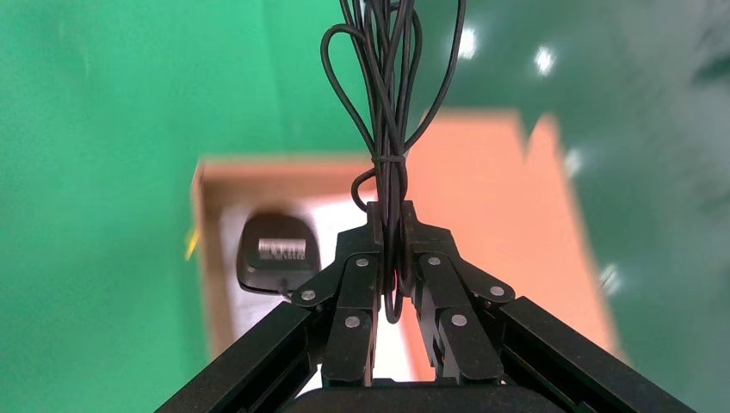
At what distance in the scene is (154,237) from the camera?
11.13 inches

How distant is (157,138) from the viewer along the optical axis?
0.301 m

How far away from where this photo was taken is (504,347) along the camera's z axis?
0.098 meters

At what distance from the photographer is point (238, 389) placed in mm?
75

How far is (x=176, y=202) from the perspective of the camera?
297 millimetres

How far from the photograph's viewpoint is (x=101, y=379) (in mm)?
245

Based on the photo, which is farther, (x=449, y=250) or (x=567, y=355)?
(x=449, y=250)

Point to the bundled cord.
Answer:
[387,95]

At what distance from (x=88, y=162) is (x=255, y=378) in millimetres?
270

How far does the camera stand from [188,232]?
11.70 inches

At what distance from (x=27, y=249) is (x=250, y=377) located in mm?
253

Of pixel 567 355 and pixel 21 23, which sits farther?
pixel 21 23

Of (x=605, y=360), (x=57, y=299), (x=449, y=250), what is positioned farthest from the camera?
(x=57, y=299)

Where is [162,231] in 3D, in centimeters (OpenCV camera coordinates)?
(-15.8, 1.6, 28.7)

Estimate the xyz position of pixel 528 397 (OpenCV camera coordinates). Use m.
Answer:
(0.029, 0.033, 0.066)

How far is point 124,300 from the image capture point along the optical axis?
0.263 metres

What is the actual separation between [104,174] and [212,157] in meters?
0.078

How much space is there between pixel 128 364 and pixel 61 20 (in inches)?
10.30
